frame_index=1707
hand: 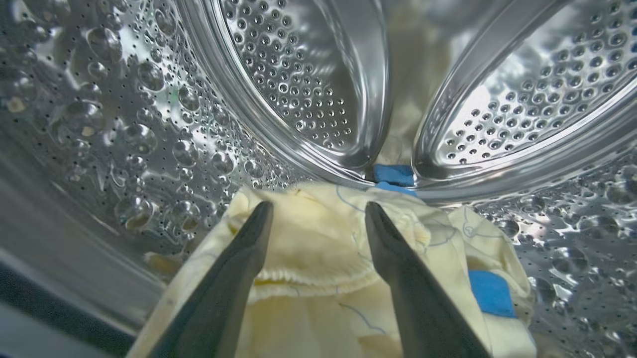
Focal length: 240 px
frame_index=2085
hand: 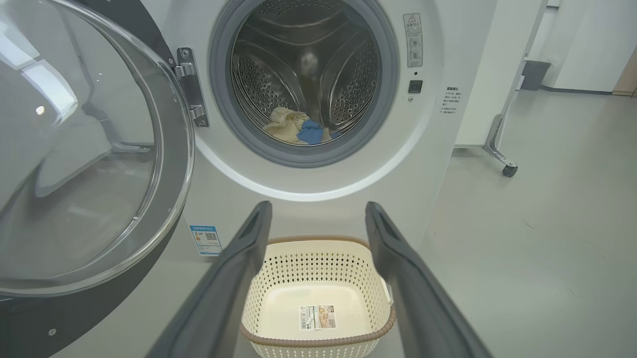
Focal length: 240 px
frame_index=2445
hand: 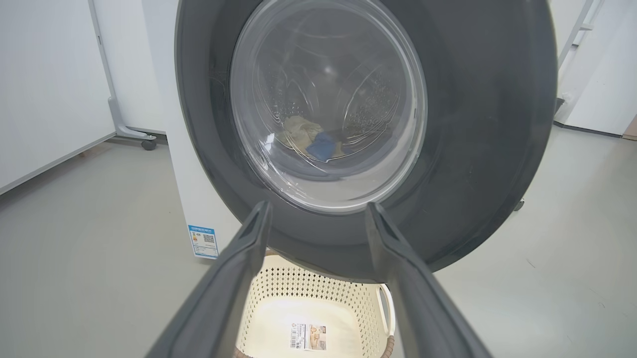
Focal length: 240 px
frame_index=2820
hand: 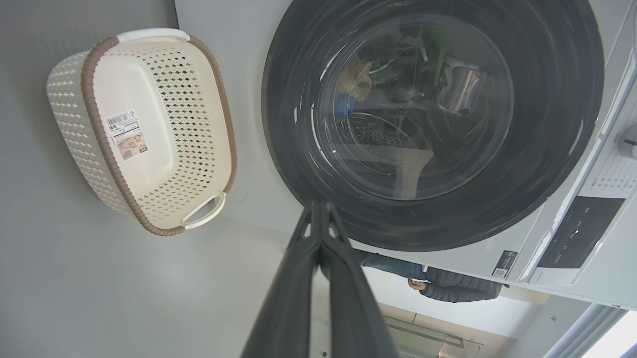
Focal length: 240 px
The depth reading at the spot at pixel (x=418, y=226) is 45 centimeters.
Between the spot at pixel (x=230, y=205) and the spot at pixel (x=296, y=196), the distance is 19 centimeters.
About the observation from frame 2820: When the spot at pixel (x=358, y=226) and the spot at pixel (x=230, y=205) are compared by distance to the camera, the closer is the spot at pixel (x=358, y=226).
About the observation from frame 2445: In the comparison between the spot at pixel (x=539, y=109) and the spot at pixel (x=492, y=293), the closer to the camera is the spot at pixel (x=539, y=109).
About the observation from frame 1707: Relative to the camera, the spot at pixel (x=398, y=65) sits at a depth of 25 centimeters.
